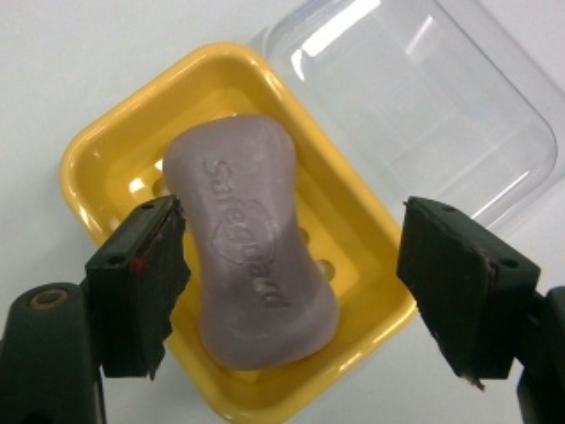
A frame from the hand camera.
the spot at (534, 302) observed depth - 7.1 centimetres.
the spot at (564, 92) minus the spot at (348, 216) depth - 3.5 centimetres.
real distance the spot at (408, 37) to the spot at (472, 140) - 5.8 centimetres.
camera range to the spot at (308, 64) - 18.3 centimetres.
